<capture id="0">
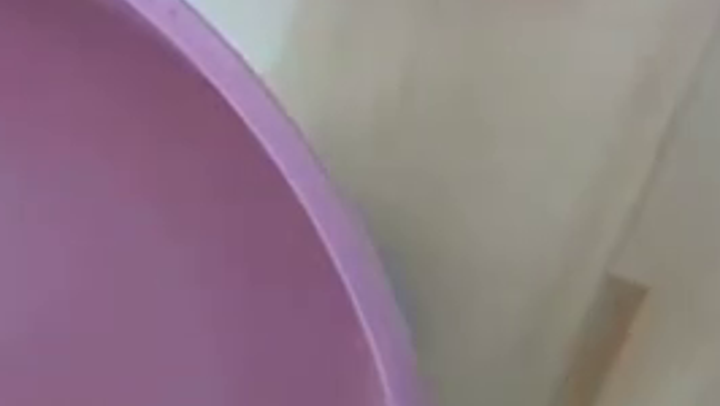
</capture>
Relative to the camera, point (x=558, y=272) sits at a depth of 23 cm.
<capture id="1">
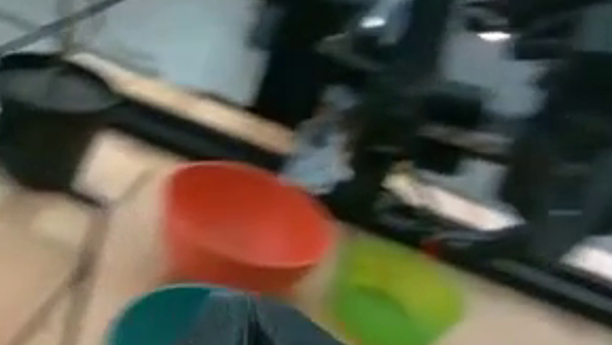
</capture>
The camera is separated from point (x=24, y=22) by 320 cm.
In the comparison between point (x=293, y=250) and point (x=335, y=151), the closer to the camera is point (x=293, y=250).
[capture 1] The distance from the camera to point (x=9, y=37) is 300 cm.
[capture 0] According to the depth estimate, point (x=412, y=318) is 25 cm from the camera.
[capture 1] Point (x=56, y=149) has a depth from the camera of 59 cm.
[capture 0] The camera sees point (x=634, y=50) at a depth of 22 cm.
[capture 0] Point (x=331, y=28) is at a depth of 25 cm.
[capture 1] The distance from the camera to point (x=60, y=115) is 57 cm.
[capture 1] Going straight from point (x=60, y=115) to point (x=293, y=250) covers 24 cm.
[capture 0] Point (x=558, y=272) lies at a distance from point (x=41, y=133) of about 15 cm.
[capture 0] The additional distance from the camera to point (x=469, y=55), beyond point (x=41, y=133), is 11 cm.
